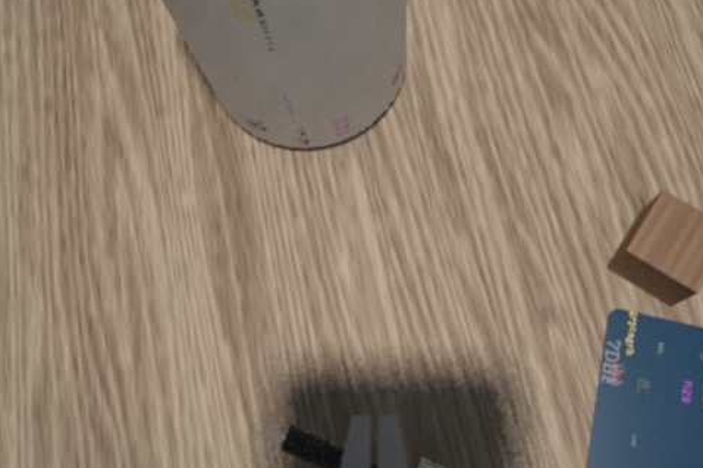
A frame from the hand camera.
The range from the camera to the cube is 0.192 meters.
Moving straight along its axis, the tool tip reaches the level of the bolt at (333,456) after 0.074 meters.
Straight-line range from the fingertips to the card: 0.133 meters.
